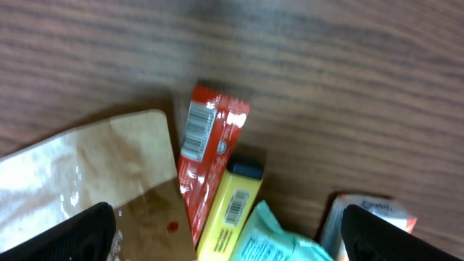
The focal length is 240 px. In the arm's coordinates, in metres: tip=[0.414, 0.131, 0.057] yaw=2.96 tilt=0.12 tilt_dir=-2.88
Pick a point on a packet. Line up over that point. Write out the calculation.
Packet: pixel (218, 112)
Where the gripper would land: (221, 157)
Offset right in the image: about -0.001 m
Offset up in the image: about 0.027 m
Image right, in the arm's axes = (cos(yaw), sin(yaw)) = (cos(2.96), sin(2.96)) = (-0.984, 0.181)
Image up, in the arm's axes = (-sin(yaw), cos(yaw)) = (-0.181, -0.984)
Move = offset right * image right + offset up * image up = -0.001 * (-0.984, 0.181) + 0.027 * (-0.181, -0.984) = (-0.004, -0.027) m
Goal = tip + move = (0.414, 0.131) + (-0.004, -0.027) = (0.410, 0.104) m
Length of the move = sqrt((-0.004)^2 + (-0.027)^2) = 0.027 m
Lined up before moving (within 0.02 m)? 0.027 >= 0.02, so no
